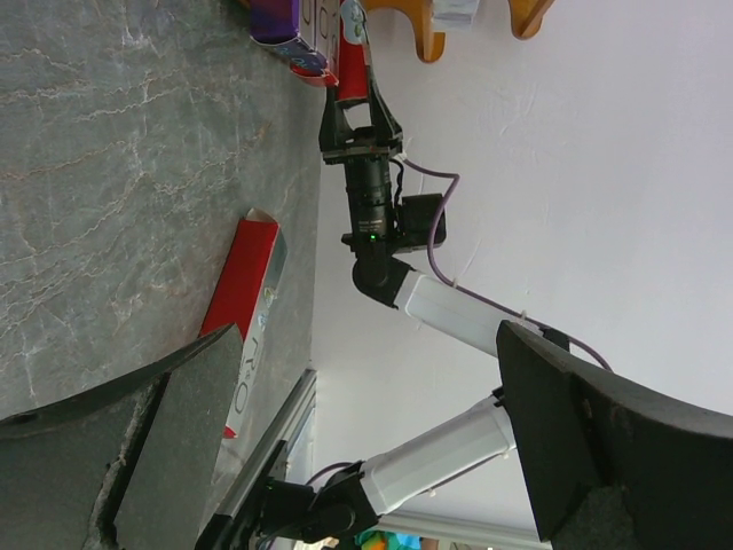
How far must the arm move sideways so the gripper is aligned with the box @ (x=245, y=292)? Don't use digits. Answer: Left: four inches
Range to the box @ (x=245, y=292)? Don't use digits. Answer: Fifteen inches
